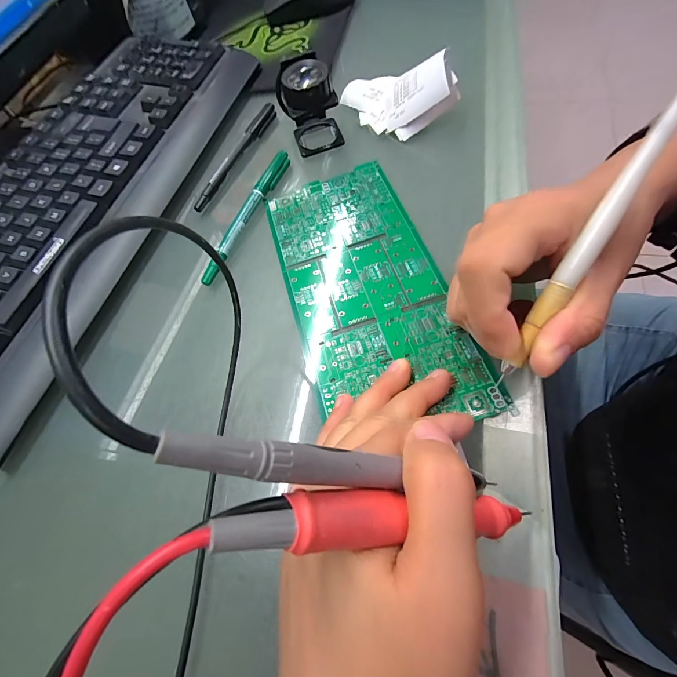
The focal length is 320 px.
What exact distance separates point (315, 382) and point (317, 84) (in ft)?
0.74

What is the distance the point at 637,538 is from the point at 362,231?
34.2 centimetres

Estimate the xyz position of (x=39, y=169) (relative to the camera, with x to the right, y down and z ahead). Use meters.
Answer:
(-0.253, -0.143, 0.273)

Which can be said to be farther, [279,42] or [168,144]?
[279,42]

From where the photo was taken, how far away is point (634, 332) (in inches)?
14.87

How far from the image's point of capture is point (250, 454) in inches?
2.82

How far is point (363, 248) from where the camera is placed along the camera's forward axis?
9.13 inches

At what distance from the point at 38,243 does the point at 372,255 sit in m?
0.25

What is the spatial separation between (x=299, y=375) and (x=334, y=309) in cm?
4.9

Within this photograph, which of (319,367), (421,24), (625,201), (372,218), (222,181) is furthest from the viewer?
(421,24)

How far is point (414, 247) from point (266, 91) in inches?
10.84

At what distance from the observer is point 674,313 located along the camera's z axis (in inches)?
14.72

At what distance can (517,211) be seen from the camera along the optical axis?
0.440 feet

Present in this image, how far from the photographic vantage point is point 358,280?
22.0 centimetres

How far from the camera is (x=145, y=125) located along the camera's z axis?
0.30 meters

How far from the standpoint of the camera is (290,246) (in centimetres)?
24.4

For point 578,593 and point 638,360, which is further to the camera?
point 638,360

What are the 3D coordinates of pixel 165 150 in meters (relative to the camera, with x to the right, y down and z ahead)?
(-0.158, -0.172, 0.295)

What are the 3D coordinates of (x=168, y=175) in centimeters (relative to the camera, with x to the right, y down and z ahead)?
(-15.4, -14.7, 29.2)

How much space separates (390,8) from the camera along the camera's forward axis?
417mm

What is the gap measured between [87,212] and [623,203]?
0.34 m

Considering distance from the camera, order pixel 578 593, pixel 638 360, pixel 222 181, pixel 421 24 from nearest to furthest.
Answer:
pixel 222 181, pixel 578 593, pixel 638 360, pixel 421 24

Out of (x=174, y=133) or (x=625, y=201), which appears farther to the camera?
(x=174, y=133)
